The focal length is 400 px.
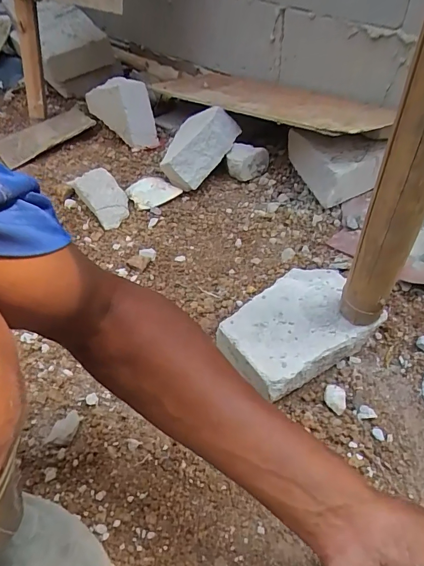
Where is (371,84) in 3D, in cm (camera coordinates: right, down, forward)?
(39.7, -49.4, 98.7)

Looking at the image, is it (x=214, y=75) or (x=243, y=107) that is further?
(x=214, y=75)

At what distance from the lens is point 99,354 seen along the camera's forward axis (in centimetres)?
30.2

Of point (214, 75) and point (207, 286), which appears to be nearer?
point (207, 286)

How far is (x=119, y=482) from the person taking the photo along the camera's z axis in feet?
1.541

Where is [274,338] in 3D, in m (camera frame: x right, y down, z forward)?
(0.079, 0.071, 0.508)

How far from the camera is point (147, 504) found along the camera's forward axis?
453mm

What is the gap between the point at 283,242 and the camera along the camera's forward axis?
724 millimetres

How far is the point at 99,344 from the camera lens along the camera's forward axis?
0.978ft

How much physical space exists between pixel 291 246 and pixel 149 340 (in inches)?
18.59

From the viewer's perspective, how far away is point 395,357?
1.838ft

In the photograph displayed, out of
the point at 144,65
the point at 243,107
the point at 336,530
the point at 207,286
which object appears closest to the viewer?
the point at 336,530

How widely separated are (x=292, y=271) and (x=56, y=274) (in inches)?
16.49

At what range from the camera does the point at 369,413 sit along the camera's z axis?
1.613 feet

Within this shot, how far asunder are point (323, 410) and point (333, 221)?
383 mm

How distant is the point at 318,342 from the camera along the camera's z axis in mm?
501

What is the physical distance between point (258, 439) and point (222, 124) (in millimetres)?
687

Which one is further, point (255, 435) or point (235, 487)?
point (235, 487)

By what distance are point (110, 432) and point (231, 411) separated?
0.274 metres

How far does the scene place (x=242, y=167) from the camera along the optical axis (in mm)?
820

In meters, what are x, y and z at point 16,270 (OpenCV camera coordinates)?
(-0.098, -0.006, 0.200)

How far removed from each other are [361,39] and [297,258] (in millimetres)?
481

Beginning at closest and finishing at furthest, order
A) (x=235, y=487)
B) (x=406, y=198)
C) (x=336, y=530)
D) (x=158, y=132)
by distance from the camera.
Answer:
(x=336, y=530) → (x=406, y=198) → (x=235, y=487) → (x=158, y=132)
